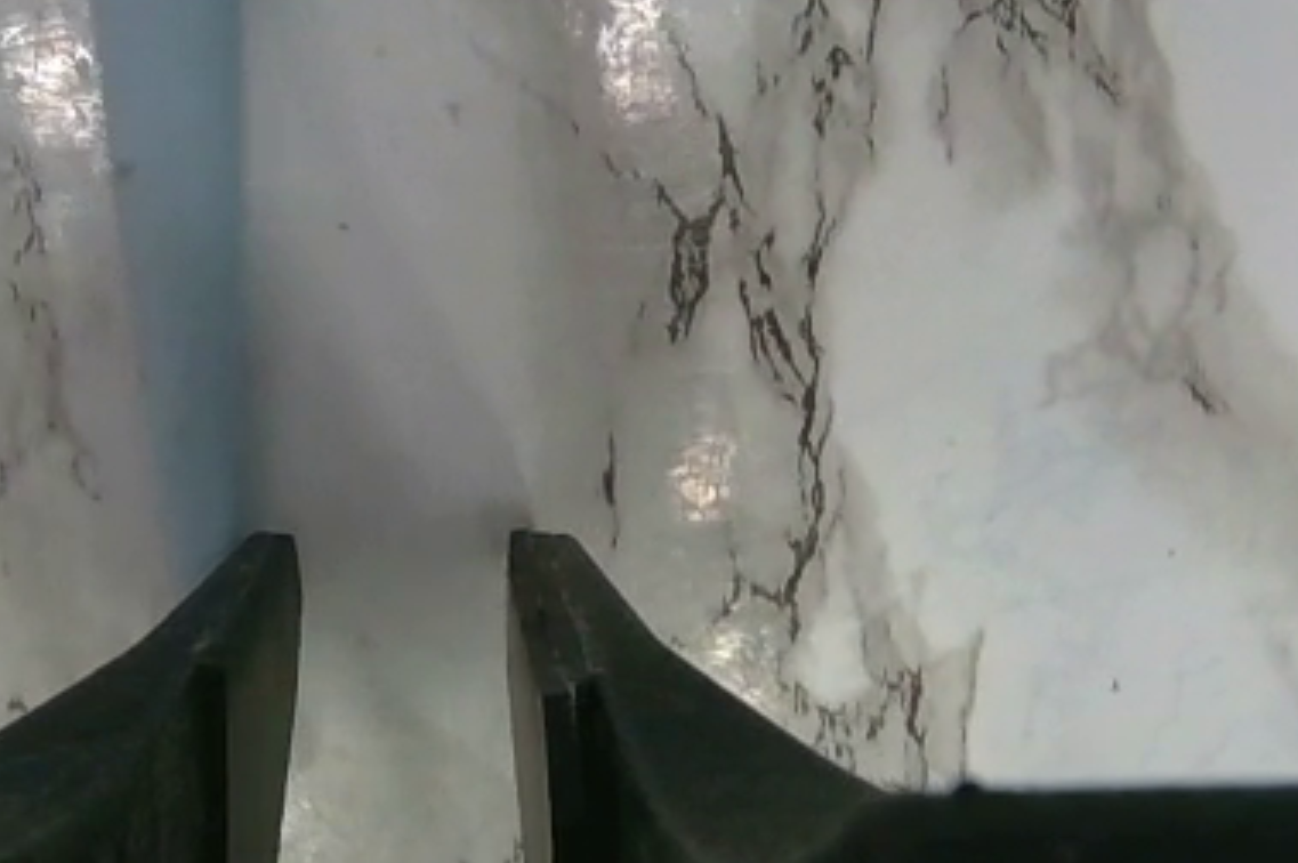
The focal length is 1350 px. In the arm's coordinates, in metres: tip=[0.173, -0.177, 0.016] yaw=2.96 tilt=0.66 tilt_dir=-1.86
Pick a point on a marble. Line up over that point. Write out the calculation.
Marble: pixel (796, 148)
Where the gripper would land: (400, 543)
Offset right in the image ≈ 0.045 m
Offset up in the image ≈ 0.044 m
Image right, in the arm's axes = (cos(yaw), sin(yaw)) = (cos(2.96), sin(2.96)) = (-0.984, 0.181)
Image up, in the arm's axes = (-sin(yaw), cos(yaw)) = (-0.181, -0.984)
Move = offset right × image right + offset up × image up = 0.045 × (-0.984, 0.181) + 0.044 × (-0.181, -0.984) = (-0.052, -0.035) m
Target = tip + move = (0.173, -0.177) + (-0.052, -0.035) = (0.121, -0.212) m
Distance to move = √((-0.052)² + (-0.035)²) = 0.063 m
Lined up already (within 0.02 m)? 0.063 ≥ 0.02, so no
